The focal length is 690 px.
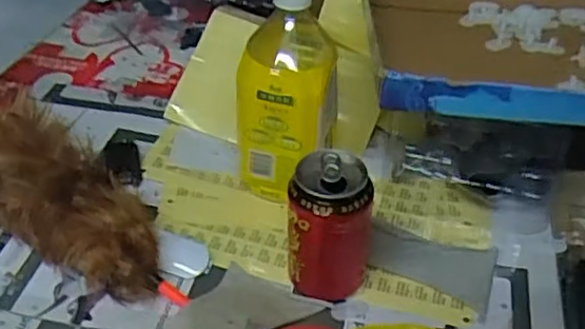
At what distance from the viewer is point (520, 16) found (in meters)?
0.683

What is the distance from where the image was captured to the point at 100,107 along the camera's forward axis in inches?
30.26

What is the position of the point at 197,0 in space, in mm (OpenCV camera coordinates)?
(-128, -221, 929)

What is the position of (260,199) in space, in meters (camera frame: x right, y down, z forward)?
(-0.030, 0.033, 0.644)

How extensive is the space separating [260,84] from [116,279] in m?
0.193

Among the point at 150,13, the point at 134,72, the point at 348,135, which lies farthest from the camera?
the point at 150,13

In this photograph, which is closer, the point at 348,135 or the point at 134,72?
the point at 348,135

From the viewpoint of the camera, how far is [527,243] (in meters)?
0.608

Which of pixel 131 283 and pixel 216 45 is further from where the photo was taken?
pixel 216 45

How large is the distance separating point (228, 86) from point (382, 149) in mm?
180

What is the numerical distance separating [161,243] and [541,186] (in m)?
0.333

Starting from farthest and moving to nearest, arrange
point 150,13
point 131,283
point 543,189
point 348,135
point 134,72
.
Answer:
point 150,13 → point 134,72 → point 348,135 → point 543,189 → point 131,283

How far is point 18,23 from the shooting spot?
0.944 metres

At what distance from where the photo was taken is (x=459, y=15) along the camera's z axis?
0.707m

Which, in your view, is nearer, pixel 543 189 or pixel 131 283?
pixel 131 283

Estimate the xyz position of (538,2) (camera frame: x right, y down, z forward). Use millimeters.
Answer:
(250, -165, 693)

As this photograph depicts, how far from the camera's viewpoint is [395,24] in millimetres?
693

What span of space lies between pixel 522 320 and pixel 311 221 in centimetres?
19.3

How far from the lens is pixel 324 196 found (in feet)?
1.608

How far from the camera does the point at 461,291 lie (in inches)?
22.16

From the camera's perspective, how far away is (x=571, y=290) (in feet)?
1.882

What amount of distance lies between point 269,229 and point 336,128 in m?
0.136

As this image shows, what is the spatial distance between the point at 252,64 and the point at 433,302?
24.3 cm
